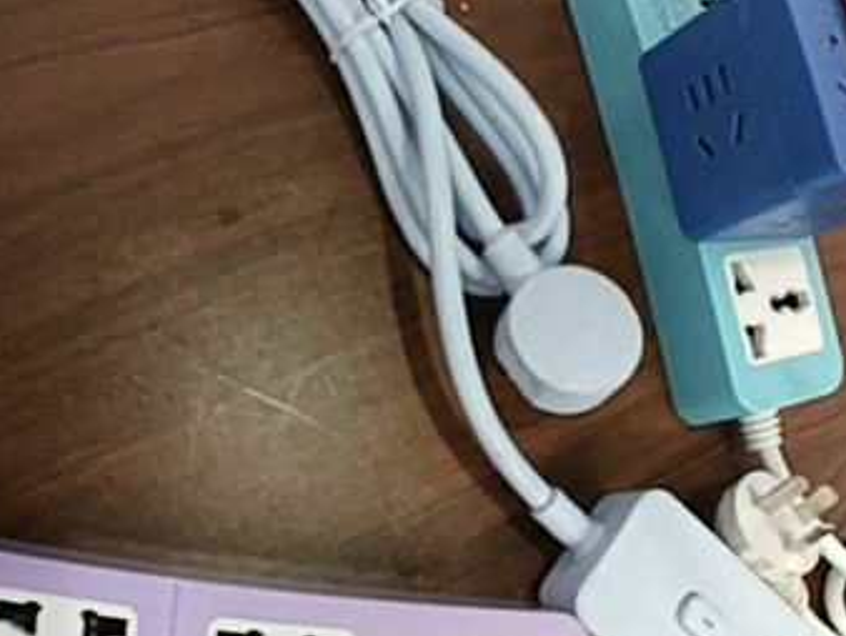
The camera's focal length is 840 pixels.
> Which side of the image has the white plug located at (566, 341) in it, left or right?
Right.
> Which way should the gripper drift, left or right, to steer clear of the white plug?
Left.
